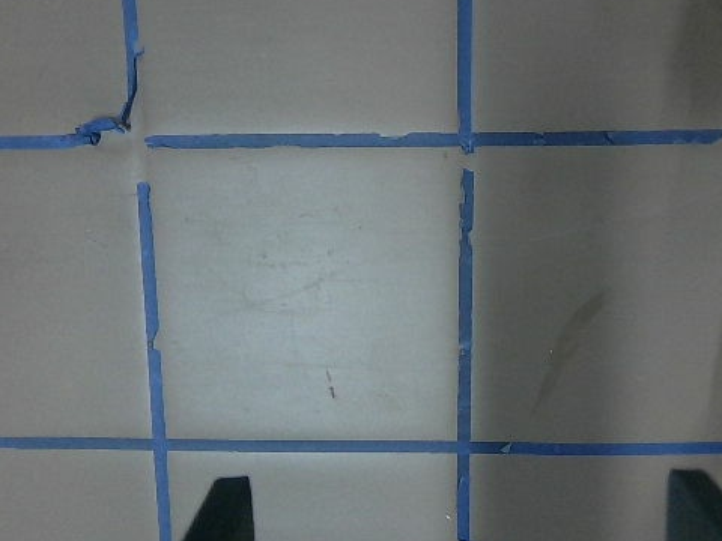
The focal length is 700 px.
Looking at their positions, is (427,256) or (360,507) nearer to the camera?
(427,256)

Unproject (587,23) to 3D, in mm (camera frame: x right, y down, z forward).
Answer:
(158, -173, 474)

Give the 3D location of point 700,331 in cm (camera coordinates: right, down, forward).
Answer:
(25.4, 4.6, 51.0)

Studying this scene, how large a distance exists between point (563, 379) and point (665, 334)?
8.3cm

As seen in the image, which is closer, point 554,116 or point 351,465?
point 554,116

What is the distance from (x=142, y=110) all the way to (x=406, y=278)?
0.230 meters

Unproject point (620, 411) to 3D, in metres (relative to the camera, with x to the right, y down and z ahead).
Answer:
(0.199, 0.108, 0.528)

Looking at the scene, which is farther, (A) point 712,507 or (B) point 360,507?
(B) point 360,507

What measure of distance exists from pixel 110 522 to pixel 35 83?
0.349 metres

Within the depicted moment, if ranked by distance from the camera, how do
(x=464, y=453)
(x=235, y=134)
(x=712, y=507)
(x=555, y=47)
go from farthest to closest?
(x=464, y=453), (x=235, y=134), (x=555, y=47), (x=712, y=507)

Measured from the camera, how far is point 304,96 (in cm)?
50.2

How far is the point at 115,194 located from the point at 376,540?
1.111 feet

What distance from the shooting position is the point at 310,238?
1.717ft

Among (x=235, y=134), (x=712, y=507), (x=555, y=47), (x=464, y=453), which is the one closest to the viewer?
(x=712, y=507)

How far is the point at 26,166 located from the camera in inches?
20.89

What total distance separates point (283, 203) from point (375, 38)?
0.137m

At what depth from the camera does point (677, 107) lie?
1.574 feet

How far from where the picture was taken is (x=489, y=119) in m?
0.493

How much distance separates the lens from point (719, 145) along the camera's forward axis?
48.2 centimetres

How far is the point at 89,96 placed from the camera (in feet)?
1.693

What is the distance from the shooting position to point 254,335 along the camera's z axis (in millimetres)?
543

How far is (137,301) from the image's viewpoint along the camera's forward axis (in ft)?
1.788

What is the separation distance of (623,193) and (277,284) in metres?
0.265
